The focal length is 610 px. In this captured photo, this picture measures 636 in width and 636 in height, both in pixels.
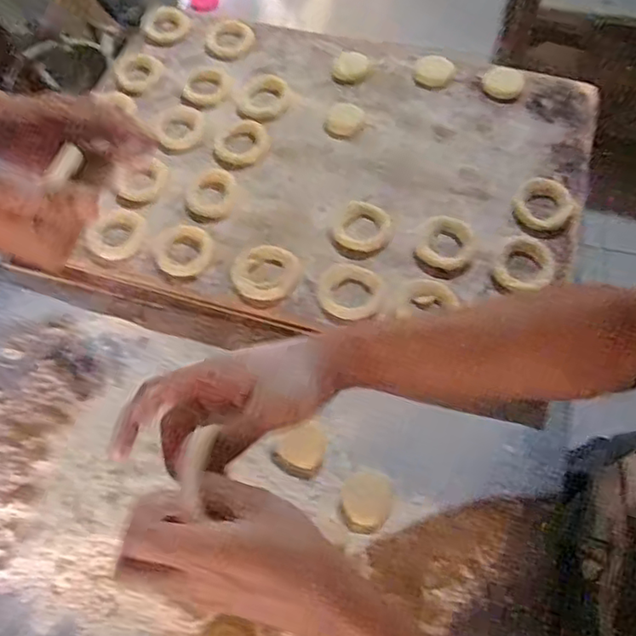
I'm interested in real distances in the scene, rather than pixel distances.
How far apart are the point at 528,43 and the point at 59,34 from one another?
145.7 cm

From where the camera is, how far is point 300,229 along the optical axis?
663 millimetres

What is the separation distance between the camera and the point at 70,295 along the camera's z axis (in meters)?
0.670

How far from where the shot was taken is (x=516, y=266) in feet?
2.037

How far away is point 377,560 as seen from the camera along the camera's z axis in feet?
1.693

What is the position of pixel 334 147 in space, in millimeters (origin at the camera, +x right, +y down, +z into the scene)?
(19, -200, 719)

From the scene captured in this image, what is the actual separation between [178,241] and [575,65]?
1.948 meters

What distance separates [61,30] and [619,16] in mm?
1721

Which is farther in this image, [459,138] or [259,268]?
[459,138]

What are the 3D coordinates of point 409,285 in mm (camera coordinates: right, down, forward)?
(92, -33, 615)

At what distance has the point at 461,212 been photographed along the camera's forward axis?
0.665 meters

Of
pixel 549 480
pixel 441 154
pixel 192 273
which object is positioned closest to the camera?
pixel 549 480

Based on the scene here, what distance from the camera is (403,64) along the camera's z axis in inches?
30.32

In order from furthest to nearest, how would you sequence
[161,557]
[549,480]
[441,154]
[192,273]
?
[441,154] → [192,273] → [549,480] → [161,557]

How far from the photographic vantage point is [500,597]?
0.494m

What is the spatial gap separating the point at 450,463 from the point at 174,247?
1.174 feet

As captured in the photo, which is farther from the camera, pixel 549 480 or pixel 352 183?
pixel 352 183

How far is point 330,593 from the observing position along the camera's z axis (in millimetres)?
353

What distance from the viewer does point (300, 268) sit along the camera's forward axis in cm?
63.7

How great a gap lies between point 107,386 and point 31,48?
60.90 inches

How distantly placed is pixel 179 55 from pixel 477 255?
0.471 metres

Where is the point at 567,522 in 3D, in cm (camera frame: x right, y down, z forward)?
(21.6, 17.7, 52.0)
